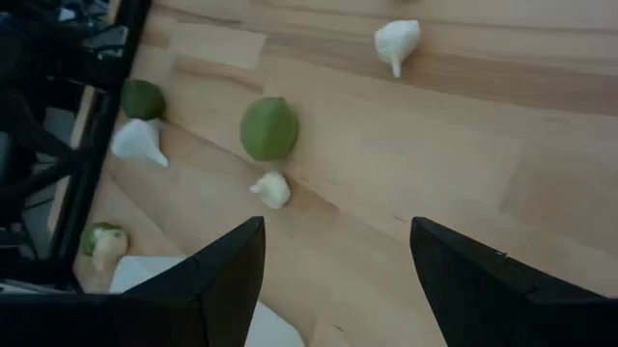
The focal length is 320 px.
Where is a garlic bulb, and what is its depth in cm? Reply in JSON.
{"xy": [398, 37], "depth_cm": 22.2}
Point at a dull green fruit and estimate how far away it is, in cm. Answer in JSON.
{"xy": [89, 240], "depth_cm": 45.1}
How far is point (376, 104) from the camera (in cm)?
25.4
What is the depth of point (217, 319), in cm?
6.6
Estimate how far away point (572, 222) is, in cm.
17.4
